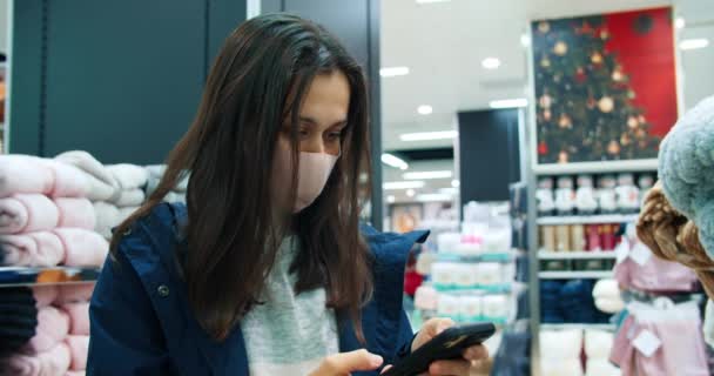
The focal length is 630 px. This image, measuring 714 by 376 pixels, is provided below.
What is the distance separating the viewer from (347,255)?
1.13m

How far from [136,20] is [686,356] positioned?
269 cm

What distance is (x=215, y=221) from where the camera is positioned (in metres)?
0.98

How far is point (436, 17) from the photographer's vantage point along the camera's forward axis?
5.96m

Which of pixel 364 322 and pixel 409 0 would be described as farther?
pixel 409 0

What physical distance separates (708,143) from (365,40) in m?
2.03

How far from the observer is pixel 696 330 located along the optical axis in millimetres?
2867

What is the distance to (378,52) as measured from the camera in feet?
8.40

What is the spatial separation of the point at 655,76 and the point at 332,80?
470 cm

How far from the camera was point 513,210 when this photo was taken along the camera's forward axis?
5.60m

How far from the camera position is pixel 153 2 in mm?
1969

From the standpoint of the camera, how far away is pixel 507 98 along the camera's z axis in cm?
955

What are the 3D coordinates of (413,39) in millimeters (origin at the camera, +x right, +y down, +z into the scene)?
(597, -1557, 6637)

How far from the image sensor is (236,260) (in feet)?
3.26

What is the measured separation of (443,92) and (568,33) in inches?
148

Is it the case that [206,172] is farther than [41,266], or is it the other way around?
[41,266]

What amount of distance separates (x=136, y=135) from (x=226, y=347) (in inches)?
46.3

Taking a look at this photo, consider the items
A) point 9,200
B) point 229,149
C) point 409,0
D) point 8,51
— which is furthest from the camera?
point 409,0

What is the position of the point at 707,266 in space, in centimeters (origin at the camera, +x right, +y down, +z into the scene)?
(41, 9, 75)

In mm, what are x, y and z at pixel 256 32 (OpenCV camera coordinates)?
(-162, -251, 1020)

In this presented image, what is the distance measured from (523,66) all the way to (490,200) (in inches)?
124

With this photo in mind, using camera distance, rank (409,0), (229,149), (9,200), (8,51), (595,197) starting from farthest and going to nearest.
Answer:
(409,0)
(595,197)
(8,51)
(9,200)
(229,149)

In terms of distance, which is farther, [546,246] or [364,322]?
[546,246]
